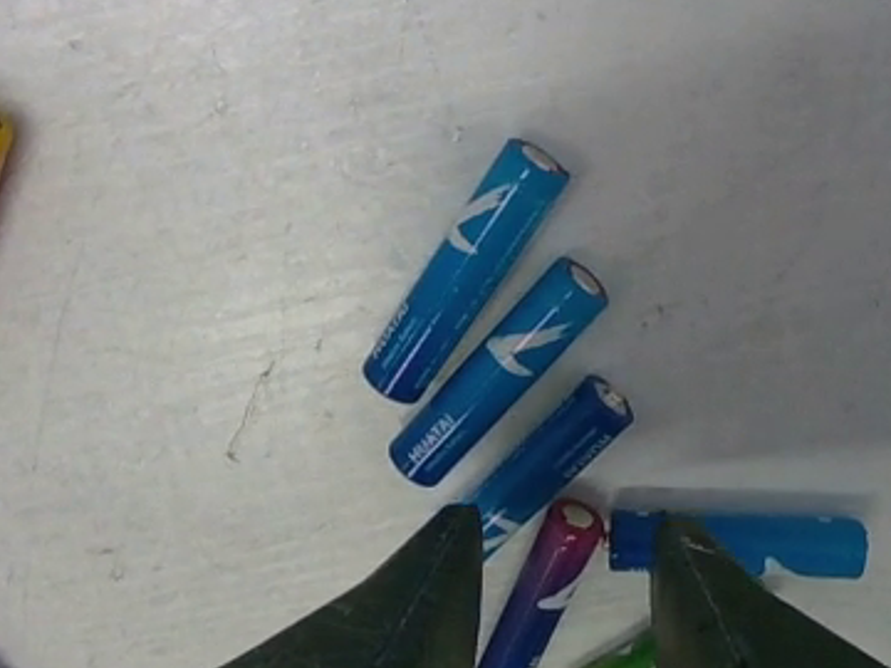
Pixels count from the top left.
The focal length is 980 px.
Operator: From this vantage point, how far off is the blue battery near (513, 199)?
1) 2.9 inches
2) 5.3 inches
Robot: 2) 5.3 inches
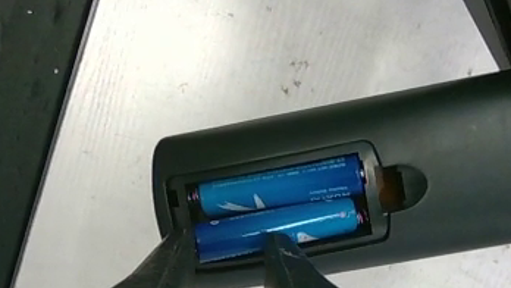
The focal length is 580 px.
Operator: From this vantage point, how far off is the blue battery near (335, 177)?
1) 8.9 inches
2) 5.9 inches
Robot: 2) 5.9 inches
